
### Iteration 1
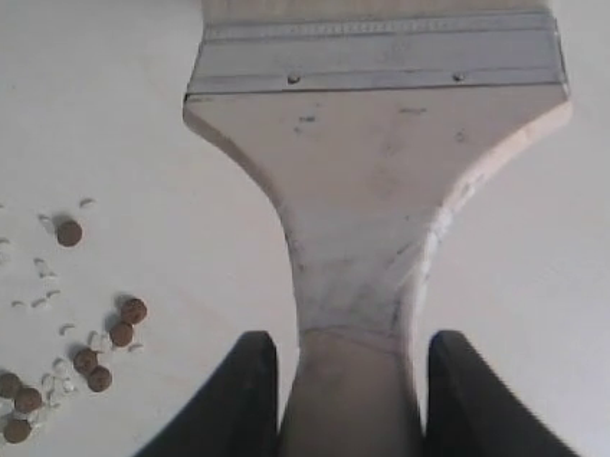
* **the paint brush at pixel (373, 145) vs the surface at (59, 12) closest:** the paint brush at pixel (373, 145)
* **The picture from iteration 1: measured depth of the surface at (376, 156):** 115 mm

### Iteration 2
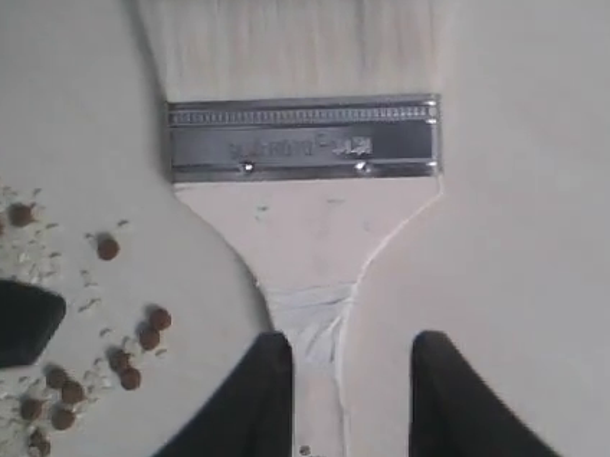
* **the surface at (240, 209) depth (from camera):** 262 mm
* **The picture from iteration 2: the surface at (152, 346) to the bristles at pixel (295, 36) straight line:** 126 mm

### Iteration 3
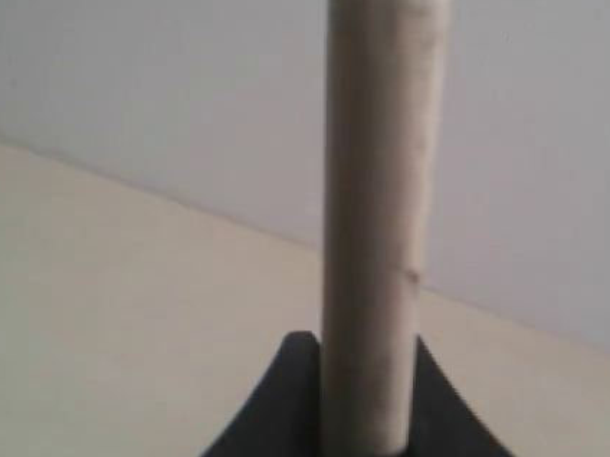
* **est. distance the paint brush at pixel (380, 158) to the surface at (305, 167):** 402 mm
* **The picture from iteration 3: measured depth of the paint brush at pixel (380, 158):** 73 mm

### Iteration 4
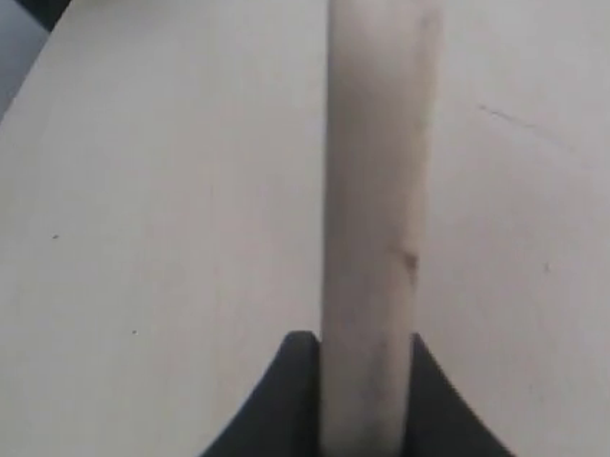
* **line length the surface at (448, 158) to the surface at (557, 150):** 53 mm
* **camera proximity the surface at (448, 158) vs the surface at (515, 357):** the surface at (515, 357)
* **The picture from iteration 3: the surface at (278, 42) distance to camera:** 428 mm

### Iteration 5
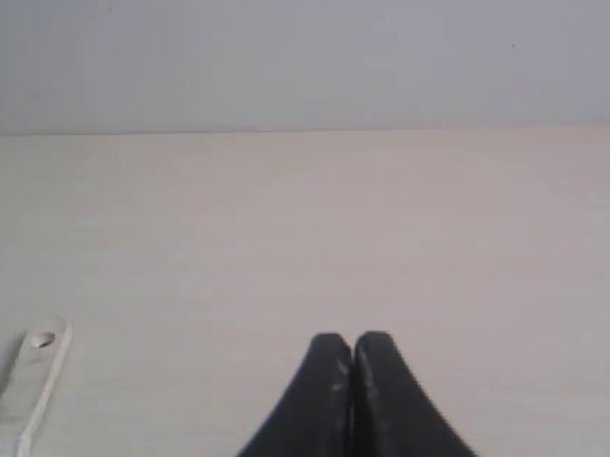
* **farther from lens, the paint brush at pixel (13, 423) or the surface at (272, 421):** the paint brush at pixel (13, 423)
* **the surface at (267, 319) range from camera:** 449 mm
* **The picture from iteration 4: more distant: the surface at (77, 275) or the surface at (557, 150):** the surface at (77, 275)
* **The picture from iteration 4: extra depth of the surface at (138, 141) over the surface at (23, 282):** 75 mm
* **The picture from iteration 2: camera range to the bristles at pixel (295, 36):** 253 mm
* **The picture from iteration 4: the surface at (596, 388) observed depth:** 239 mm
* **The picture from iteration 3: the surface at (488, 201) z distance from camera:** 465 mm
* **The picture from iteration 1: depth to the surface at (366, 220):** 111 mm
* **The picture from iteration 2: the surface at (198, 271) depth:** 266 mm
